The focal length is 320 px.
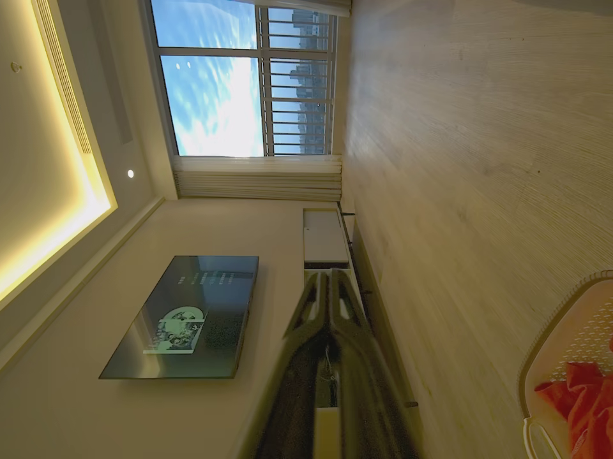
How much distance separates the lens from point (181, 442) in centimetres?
157.9

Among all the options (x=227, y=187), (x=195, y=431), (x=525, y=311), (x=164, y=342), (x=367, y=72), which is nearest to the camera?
(x=525, y=311)

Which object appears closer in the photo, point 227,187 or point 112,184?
point 112,184

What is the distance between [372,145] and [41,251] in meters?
2.995

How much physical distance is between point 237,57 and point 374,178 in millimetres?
2738

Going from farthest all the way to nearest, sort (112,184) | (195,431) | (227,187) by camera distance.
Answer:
(227,187) > (112,184) > (195,431)

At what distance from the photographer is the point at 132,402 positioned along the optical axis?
178.2 centimetres

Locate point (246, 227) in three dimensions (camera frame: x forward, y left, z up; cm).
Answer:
(347.7, 64.4, 1.1)

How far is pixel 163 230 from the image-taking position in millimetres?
3556

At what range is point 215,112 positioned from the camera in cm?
421.1

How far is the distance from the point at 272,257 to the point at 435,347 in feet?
6.235

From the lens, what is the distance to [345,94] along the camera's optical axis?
374.3cm

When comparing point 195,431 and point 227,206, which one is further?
point 227,206

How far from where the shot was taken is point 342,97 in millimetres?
3802

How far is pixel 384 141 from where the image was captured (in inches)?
78.18

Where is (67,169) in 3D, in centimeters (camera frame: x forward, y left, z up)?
(321.5, 232.6, 58.8)

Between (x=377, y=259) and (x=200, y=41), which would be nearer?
(x=377, y=259)

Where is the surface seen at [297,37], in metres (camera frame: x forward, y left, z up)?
(3.793, 0.107, 2.290)

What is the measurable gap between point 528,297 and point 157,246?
3241 millimetres

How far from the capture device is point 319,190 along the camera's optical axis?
13.468 feet

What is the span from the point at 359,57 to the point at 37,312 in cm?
341.5

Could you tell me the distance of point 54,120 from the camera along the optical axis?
309.5 centimetres

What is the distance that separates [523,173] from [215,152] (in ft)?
13.744
